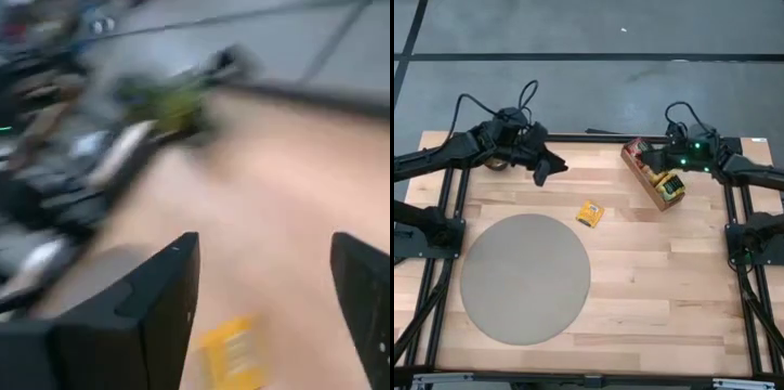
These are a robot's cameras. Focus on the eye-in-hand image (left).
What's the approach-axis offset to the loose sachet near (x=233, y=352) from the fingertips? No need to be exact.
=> 14 cm forward.
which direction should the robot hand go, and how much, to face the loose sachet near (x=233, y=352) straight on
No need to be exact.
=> Approximately 1 cm to the left and 18 cm down.
